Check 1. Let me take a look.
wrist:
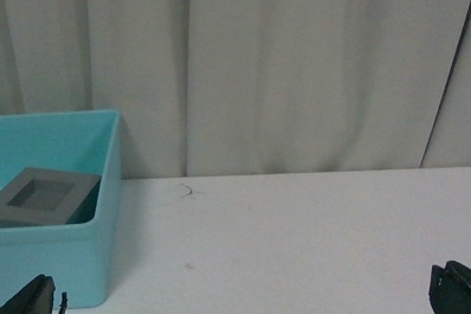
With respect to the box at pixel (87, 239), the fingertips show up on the right side of the frame.
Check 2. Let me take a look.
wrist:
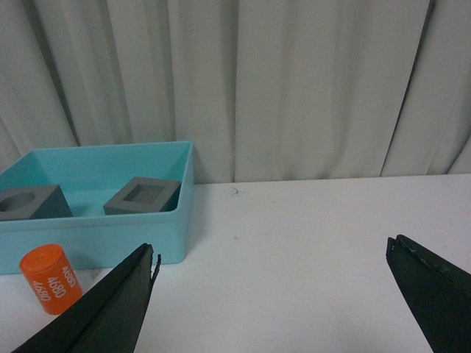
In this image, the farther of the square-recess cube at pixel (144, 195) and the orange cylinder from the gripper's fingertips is the square-recess cube.
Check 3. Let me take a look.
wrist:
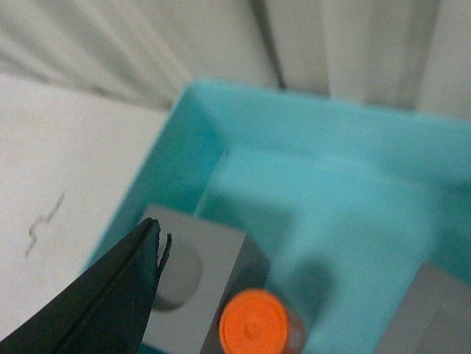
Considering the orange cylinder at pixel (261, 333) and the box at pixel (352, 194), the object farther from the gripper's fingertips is the box.
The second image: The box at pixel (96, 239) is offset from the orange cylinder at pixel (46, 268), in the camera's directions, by 2.7 cm to the right, 2.1 cm up and 6.3 cm forward.
